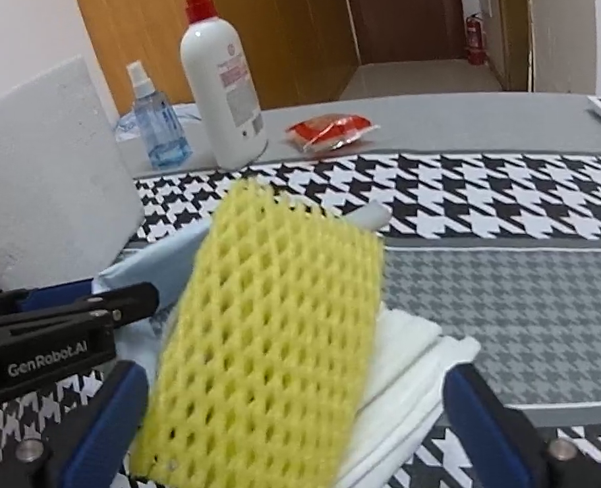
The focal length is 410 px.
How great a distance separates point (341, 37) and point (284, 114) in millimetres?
3004

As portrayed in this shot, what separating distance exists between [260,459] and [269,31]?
77.02 inches

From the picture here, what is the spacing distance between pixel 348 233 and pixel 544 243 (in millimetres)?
142

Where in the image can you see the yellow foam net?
[268,359]

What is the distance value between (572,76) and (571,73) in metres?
0.021

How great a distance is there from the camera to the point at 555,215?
0.230 metres

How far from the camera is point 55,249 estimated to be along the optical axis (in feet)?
0.792

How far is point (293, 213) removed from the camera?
149mm

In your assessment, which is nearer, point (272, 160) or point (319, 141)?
point (319, 141)

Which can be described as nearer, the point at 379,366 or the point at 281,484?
the point at 281,484

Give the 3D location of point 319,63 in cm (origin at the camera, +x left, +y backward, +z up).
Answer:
(-12.9, -245.3, 117.9)

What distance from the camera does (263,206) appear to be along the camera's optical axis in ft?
0.483

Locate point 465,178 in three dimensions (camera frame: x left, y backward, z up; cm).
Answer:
(-12.5, -28.6, 5.0)

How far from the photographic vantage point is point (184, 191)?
0.376 meters

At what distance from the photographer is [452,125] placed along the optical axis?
1.202ft

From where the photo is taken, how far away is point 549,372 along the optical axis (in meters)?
0.149

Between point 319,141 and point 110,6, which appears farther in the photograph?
point 110,6

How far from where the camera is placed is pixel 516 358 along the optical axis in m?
0.160
